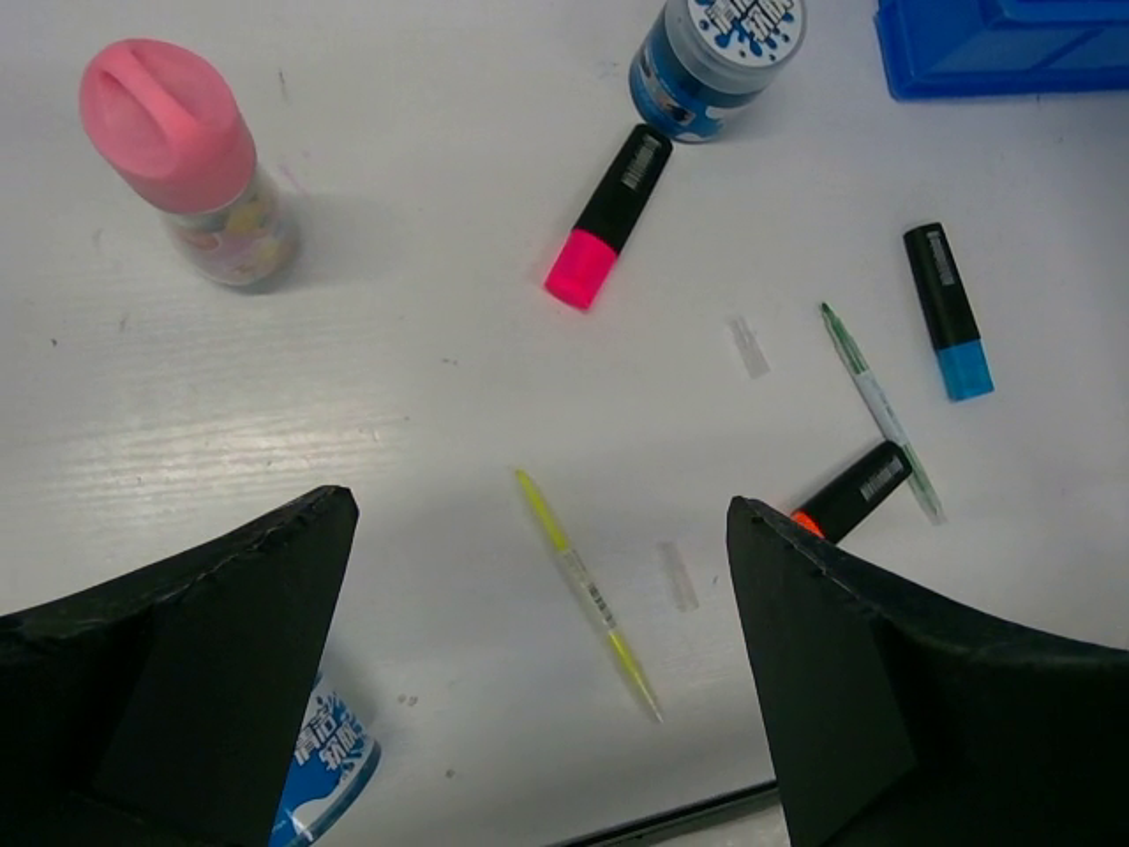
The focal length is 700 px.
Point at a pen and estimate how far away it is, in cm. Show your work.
Pixel: (574, 569)
Edge pixels: (516, 470), (661, 719)
Span in pixels = √((661 − 516)² + (719 − 470)²) = 288 px
True span ≈ 14.7 cm
Depth = focal length × true span / span in pixels = 700 × 14.7 / 288 = 35.7 cm
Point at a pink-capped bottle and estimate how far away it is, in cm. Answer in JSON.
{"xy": [163, 119], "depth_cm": 19.3}
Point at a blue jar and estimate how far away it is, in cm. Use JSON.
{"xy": [711, 53], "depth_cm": 30.8}
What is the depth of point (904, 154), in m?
0.414
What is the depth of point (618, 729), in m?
0.345
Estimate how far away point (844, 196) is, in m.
0.401
